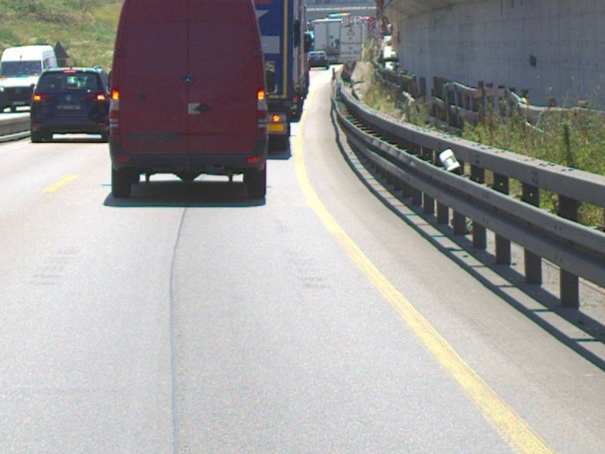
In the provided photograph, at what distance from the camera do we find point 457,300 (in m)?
19.0

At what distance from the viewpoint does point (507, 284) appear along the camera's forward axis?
2045cm

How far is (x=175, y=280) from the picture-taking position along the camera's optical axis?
20616mm

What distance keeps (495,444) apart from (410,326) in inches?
216

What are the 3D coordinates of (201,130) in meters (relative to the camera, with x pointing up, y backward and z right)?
(1.15, -31.96, -1.21)

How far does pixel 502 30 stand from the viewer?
71.3 metres

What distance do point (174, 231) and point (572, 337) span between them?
10721 mm

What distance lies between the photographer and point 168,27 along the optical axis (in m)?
32.0

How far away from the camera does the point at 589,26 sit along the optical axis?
50.1 m

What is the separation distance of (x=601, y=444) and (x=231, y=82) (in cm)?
2053

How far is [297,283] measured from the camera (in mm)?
20184

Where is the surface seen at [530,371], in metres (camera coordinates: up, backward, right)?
(-0.79, -14.77, 1.25)

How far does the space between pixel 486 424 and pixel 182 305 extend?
620 centimetres

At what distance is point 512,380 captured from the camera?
561 inches

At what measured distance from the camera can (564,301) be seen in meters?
19.0

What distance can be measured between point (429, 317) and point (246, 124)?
14.4 metres

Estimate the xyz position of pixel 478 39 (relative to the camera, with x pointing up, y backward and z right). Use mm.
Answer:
(5574, -79887, 5248)

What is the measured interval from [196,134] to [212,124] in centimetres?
22
